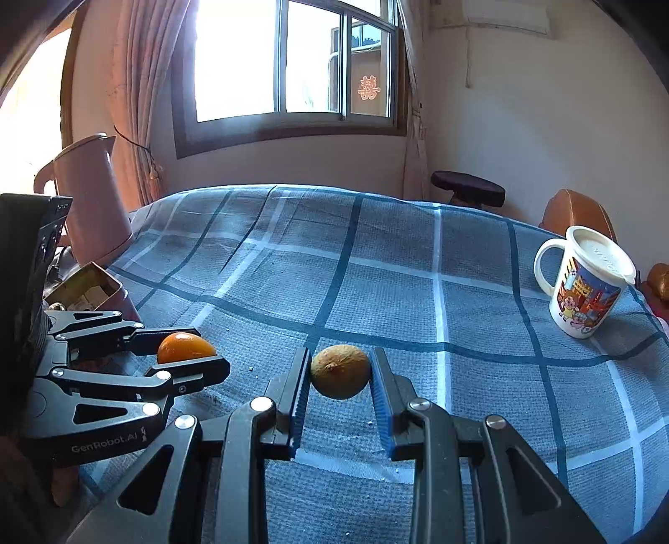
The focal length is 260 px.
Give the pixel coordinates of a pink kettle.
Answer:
[90, 196]

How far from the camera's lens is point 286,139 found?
1.229 m

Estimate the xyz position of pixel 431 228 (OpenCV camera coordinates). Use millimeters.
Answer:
(113, -72, 289)

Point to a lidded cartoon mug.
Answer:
(586,285)

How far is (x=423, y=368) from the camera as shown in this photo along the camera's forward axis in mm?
175

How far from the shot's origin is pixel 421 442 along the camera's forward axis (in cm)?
6.4

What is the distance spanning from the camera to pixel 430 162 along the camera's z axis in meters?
2.141

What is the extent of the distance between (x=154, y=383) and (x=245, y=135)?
1312mm

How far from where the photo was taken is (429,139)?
6.669 feet

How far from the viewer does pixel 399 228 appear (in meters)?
0.296

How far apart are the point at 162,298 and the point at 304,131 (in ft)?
4.568

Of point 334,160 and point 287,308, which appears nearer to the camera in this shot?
point 287,308

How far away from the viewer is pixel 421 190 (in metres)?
2.114

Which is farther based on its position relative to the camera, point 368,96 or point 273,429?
point 368,96

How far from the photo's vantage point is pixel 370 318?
8.66 inches

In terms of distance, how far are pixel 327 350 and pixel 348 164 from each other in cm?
178.0

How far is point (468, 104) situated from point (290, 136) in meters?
1.633

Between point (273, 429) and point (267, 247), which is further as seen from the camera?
point (267, 247)

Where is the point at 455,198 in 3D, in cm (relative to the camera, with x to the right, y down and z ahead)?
(89.0, -67.5, 172.2)
